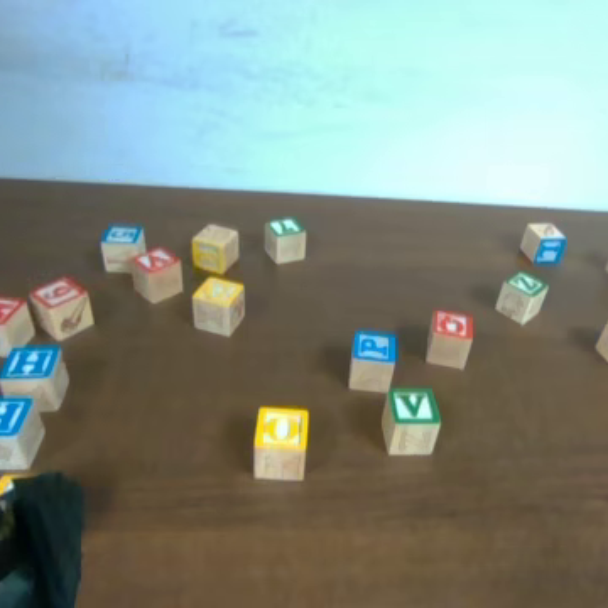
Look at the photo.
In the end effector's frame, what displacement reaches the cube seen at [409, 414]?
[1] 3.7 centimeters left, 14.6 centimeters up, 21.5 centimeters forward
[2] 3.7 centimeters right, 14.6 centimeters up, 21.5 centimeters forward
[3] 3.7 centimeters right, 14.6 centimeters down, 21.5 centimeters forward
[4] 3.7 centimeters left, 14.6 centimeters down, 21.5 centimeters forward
[3]
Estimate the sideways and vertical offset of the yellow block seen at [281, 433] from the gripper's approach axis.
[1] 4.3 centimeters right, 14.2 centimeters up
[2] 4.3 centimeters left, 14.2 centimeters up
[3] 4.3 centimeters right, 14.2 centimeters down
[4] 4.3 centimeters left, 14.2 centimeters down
[4]
